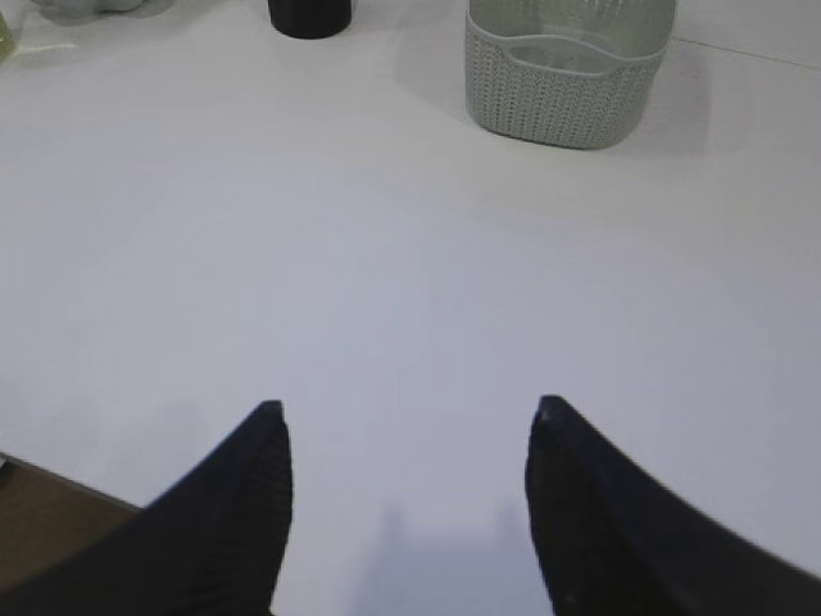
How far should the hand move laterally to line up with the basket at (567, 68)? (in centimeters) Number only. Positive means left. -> -12.2
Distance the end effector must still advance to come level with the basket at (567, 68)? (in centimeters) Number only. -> 37.4
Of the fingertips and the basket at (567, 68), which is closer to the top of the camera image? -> the basket at (567, 68)
